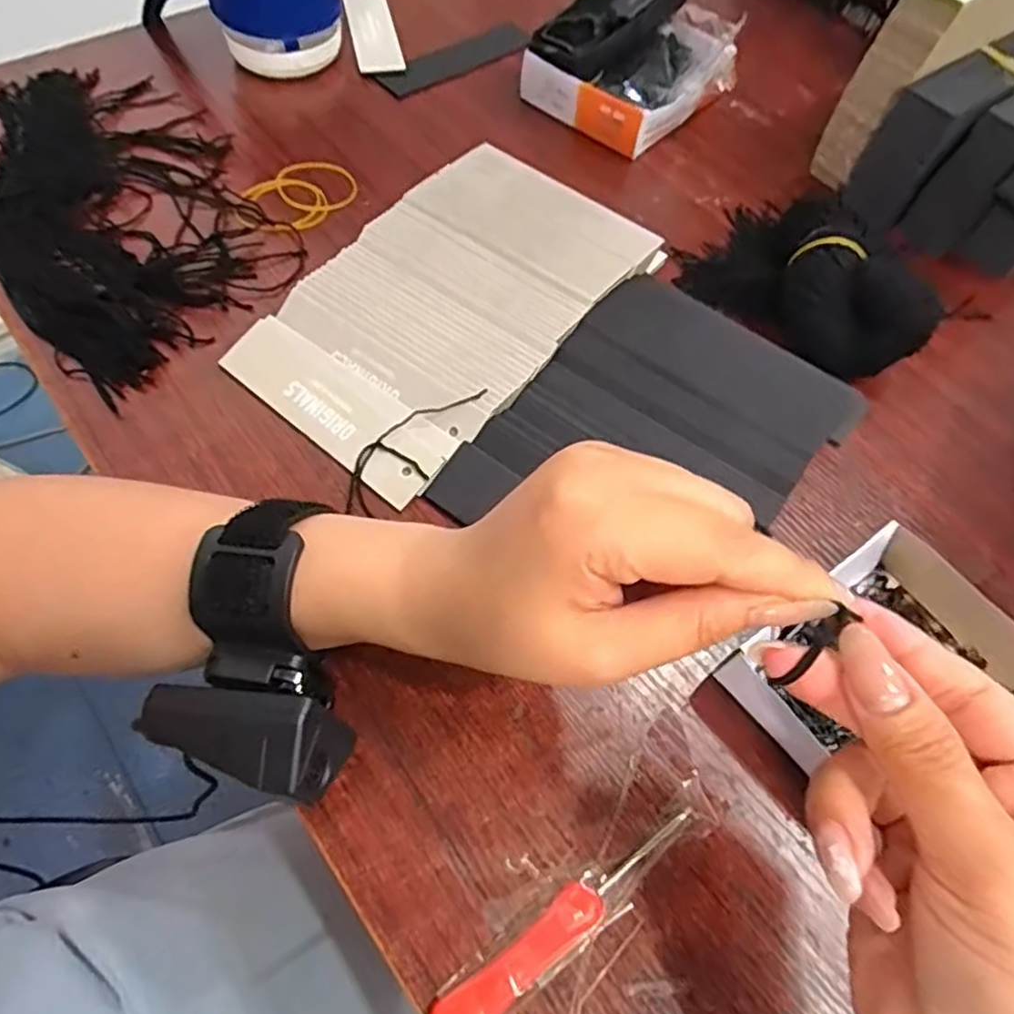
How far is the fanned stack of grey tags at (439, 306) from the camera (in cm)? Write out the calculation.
Opposite edges: (308, 438), (565, 186)
Actual span ≈ 18.5 cm
Span in pixels = √((565 - 308)² + (438 - 186)²) = 360 px
Focal length ≈ 680 px
Distance from the camera = focal length × actual span / span in pixels = 680 × 18.5 / 360 = 34.9 cm
